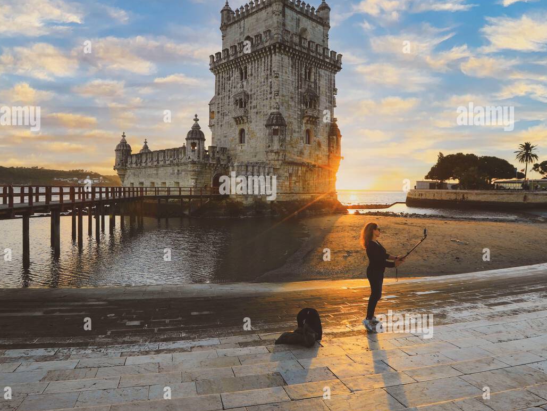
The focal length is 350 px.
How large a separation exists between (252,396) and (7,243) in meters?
26.3

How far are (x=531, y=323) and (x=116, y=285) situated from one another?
40.1ft

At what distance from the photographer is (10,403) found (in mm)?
3468

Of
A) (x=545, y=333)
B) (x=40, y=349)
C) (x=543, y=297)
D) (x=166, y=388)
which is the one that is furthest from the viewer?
(x=543, y=297)

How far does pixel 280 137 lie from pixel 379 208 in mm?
42745

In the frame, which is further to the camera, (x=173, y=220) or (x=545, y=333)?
(x=173, y=220)

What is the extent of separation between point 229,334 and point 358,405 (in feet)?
8.49

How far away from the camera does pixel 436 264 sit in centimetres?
1578

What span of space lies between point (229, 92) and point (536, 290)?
3928 centimetres

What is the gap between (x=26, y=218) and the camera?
1597 cm

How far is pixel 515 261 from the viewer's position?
16.7 metres

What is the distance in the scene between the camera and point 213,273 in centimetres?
1477

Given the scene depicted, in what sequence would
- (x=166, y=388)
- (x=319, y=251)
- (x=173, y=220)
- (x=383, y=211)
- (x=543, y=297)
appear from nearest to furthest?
1. (x=166, y=388)
2. (x=543, y=297)
3. (x=319, y=251)
4. (x=173, y=220)
5. (x=383, y=211)

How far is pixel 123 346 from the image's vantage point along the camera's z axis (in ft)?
16.9

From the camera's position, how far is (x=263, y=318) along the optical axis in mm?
6624

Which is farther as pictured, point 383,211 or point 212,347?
point 383,211

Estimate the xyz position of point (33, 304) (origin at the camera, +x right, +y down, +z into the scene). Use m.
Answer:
(-5.16, 2.11, 7.11)

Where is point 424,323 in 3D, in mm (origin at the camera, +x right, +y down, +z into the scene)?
(2672, 2110, 6427)

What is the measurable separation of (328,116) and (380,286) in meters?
41.0

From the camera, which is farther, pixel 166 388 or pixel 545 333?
pixel 545 333

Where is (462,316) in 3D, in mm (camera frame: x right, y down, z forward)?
(3560, 2100, 6882)

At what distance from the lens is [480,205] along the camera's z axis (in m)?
65.9

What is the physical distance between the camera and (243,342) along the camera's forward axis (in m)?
5.35
